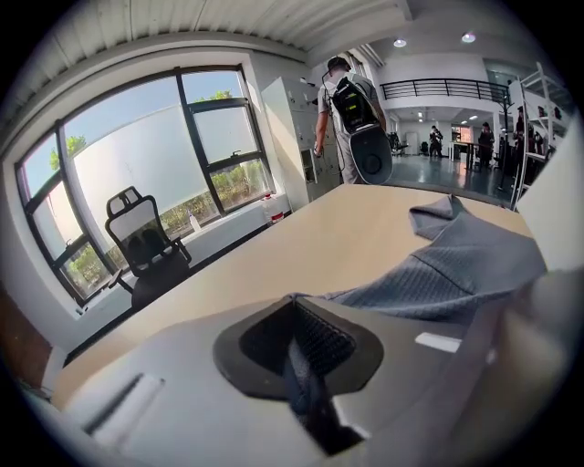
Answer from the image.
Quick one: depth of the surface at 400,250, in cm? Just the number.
14.3
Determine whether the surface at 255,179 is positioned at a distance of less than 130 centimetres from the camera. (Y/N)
N.
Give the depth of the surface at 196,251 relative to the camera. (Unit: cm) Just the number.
143.9
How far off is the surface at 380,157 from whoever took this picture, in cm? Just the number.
93.4
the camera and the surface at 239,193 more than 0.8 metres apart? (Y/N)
Y.
